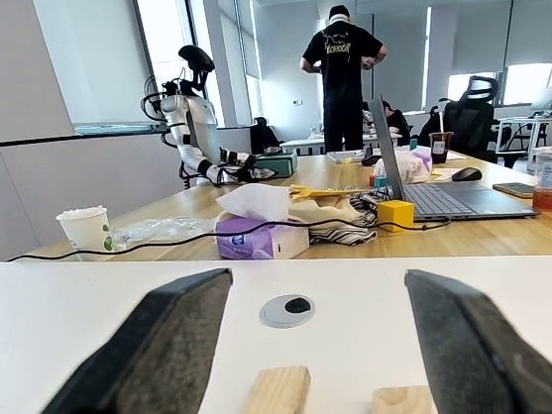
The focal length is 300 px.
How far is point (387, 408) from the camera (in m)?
0.177
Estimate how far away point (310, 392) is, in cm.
21.1
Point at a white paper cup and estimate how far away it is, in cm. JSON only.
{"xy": [86, 226], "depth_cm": 51.2}
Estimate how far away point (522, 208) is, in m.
0.559
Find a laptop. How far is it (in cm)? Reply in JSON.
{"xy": [456, 201], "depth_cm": 63.2}
